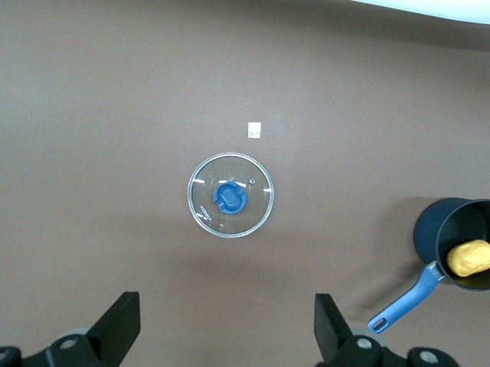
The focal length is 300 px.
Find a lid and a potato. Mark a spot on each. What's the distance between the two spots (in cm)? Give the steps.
Lid: at (230, 196), depth ≈ 54.9 cm
Potato: at (468, 259), depth ≈ 56.0 cm
Offset across the image ≈ 46.9 cm
Depth offset = 56.0 − 54.9 = 1.1 cm
Straight-line distance = √(offset across the image² + depth offset²) = √(46.9² + 1.1²) = 46.9 cm
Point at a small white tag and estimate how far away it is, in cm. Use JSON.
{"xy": [254, 130], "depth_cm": 58.9}
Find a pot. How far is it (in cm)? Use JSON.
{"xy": [429, 230], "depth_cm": 55.8}
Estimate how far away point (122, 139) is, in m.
0.586
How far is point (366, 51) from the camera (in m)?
0.581
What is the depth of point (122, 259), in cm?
60.4
